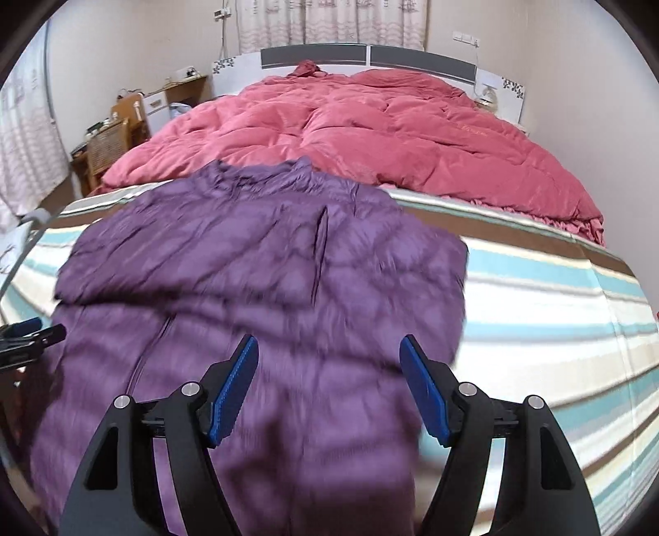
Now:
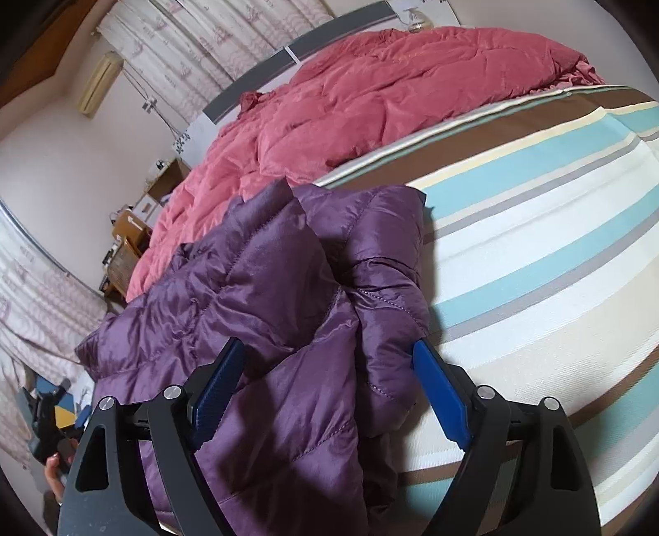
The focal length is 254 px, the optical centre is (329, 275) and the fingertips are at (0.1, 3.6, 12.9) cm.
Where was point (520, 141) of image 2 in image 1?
[530, 252]
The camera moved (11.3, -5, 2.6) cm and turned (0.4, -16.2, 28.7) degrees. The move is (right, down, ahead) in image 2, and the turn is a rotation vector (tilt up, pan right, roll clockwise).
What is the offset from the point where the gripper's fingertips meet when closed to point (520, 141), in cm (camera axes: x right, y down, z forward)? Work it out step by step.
Match in image 1: (530, 252)
Lens distortion: too large to triangulate
Estimated depth ~ 16.6 cm
Right of the camera ~ 18.4 cm
Down from the camera ~ -12.9 cm
Offset = (right, down, depth) - fingertips = (18.4, -12.9, 16.6) - (0.1, 3.6, 12.9) = (18.3, -16.5, 3.7) cm
Would closing now pinch that exact spot? no
